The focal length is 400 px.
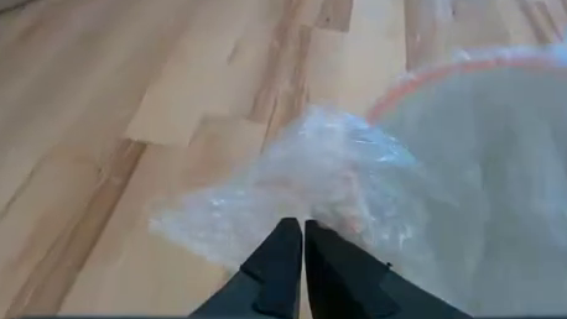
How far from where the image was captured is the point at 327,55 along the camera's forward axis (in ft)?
1.054

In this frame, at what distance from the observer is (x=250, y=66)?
306 millimetres

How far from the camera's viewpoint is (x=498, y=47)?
340 millimetres

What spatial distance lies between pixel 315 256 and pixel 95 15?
1.115ft

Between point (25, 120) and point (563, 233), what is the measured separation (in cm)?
31.4

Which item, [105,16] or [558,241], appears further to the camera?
[105,16]

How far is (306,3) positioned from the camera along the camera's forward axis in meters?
0.375

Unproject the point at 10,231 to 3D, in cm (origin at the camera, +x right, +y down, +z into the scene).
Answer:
(-14.1, 3.7, 19.9)

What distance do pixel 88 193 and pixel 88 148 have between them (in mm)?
36

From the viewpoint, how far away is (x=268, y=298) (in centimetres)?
6.3

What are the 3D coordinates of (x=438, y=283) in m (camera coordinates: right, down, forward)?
(0.069, 0.056, 0.180)

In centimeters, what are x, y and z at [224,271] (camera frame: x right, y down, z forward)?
(-2.9, 5.5, 19.3)

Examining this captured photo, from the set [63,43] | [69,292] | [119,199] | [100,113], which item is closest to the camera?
[69,292]

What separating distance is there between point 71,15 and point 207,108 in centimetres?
17.4

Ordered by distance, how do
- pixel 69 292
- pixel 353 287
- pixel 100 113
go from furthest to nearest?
pixel 100 113, pixel 69 292, pixel 353 287

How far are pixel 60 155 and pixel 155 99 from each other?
72 mm

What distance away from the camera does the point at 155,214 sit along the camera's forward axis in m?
0.212

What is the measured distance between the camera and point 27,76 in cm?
28.4

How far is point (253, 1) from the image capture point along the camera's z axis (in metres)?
0.373

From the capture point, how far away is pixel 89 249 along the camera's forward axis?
19.6 centimetres

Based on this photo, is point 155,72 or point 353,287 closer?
point 353,287

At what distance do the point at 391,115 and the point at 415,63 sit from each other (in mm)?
78

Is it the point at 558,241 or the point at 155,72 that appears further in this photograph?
the point at 155,72
